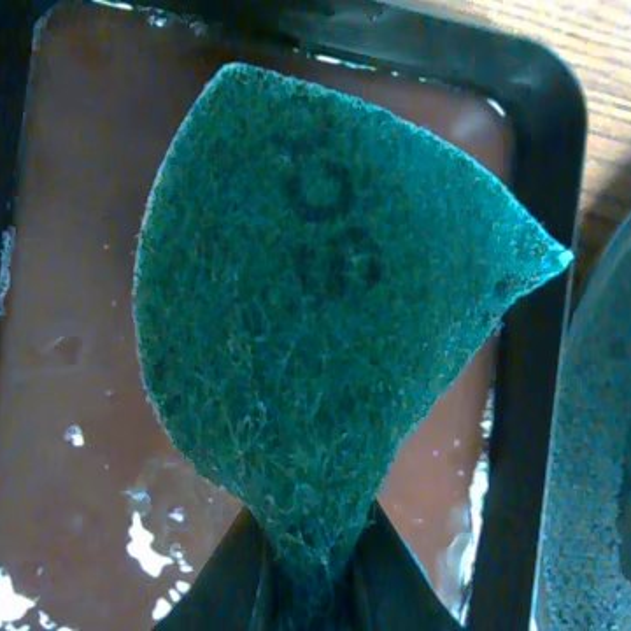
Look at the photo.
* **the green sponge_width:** 5 centimeters
